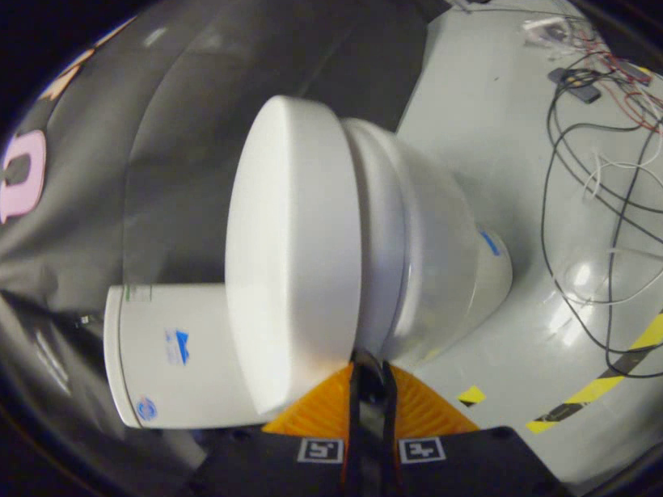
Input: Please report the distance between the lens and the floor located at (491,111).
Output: Depth: 457 mm.
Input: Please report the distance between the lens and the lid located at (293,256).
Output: Depth: 122 mm.
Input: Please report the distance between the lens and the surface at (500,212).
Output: Depth: 427 mm.
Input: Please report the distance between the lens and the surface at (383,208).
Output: Depth: 147 mm.
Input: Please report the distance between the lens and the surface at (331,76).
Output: Depth: 562 mm.
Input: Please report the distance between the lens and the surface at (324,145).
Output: Depth: 142 mm.
